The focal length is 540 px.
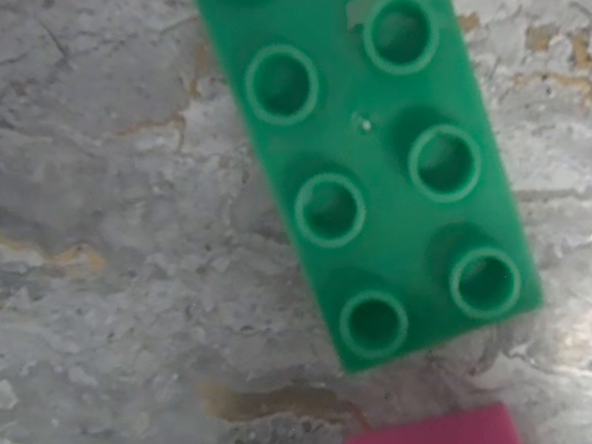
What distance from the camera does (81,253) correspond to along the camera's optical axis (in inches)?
4.13

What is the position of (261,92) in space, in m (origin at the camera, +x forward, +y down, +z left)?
(0.073, -0.016, 0.004)

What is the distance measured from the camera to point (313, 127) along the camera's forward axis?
0.073 m

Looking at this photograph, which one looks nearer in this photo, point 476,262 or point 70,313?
point 476,262

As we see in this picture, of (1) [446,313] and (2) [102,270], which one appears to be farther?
(2) [102,270]

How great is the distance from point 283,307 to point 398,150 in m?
0.040

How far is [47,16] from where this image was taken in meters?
0.098

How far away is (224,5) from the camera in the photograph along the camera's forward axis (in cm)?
7.3

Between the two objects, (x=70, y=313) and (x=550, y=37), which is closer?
(x=550, y=37)

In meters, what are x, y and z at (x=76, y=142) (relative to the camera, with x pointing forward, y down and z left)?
(0.101, -0.013, 0.037)

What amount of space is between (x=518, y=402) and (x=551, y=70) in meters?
0.056

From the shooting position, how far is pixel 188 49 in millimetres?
95

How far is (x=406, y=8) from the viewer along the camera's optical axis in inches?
2.65

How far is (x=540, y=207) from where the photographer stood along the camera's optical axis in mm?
88

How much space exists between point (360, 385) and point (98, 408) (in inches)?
2.04

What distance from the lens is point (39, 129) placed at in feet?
0.335

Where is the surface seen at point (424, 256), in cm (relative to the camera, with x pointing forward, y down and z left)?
(7.2, 0.4, -1.8)

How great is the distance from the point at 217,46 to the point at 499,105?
0.046 meters

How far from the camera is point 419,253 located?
0.237 ft

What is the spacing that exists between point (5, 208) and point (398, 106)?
0.076 meters
